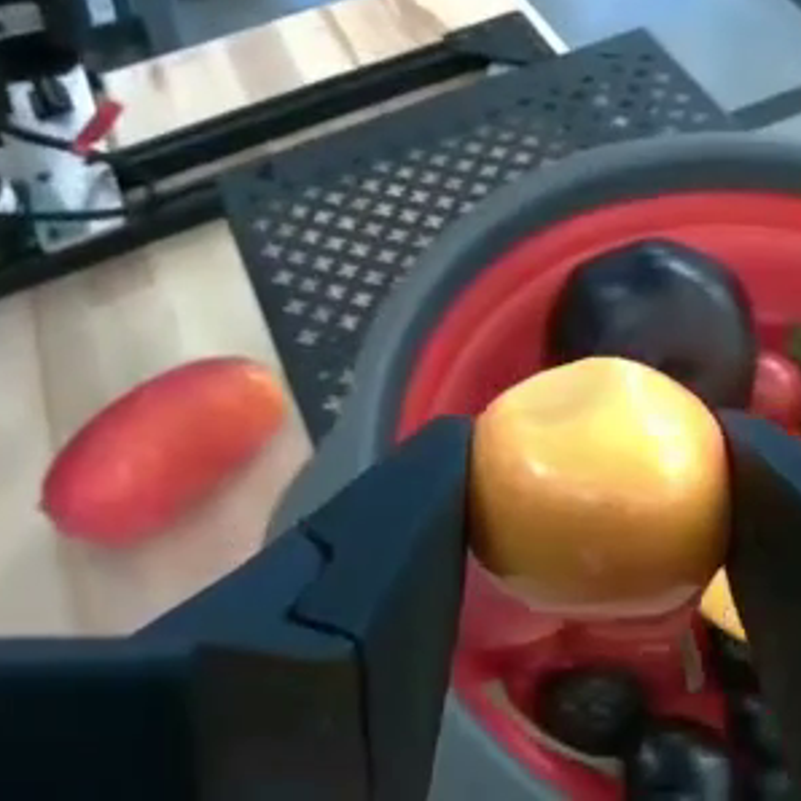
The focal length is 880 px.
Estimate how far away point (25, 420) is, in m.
0.467
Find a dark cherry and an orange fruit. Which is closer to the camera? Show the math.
Dark cherry: at (592, 697), depth ≈ 18.8 cm
Orange fruit: at (598, 452), depth ≈ 9.4 cm
Compare the depths: 9.4 < 18.8
Closer to the camera: orange fruit
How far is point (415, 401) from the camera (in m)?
0.231
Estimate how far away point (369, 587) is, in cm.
6.4
